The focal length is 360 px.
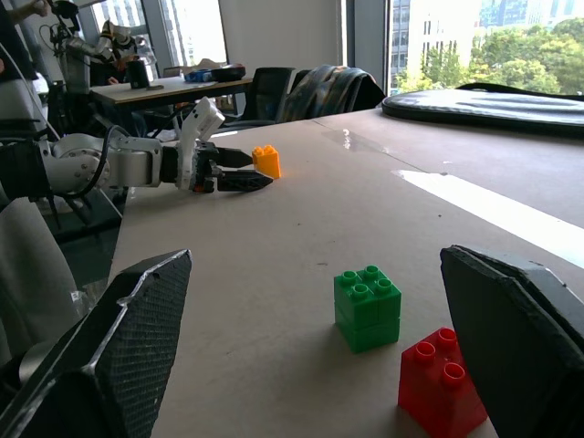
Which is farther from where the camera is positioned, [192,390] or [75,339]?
[192,390]

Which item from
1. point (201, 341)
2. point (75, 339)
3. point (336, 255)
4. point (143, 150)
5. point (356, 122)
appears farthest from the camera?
point (356, 122)

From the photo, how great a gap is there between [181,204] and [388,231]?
25.6cm

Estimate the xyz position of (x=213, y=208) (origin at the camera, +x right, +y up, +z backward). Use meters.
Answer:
(-0.086, 0.013, -0.439)

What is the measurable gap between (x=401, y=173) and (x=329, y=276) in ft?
0.805

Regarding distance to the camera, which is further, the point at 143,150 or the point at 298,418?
the point at 143,150

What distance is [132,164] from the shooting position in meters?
0.439

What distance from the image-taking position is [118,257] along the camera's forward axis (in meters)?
0.354

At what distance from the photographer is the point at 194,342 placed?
24.1 centimetres

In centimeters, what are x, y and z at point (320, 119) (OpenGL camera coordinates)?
(8.7, 23.9, -86.0)

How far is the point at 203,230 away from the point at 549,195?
37.0 cm

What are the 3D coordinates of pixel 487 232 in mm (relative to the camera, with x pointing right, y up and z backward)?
(186, -12, -327)

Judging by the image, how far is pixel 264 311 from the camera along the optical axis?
0.263 meters

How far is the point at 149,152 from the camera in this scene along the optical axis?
1.465 feet

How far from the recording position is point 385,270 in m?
0.291

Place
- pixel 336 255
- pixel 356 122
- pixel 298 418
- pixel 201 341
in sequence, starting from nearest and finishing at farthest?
pixel 298 418 → pixel 201 341 → pixel 336 255 → pixel 356 122

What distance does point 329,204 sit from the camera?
16.34 inches

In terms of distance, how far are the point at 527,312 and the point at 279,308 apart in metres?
0.211

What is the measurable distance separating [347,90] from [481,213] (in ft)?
2.427

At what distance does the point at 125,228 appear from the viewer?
0.409 meters

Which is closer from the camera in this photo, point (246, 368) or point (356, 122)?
point (246, 368)

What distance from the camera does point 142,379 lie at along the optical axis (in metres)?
0.069

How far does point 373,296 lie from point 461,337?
5.02 inches
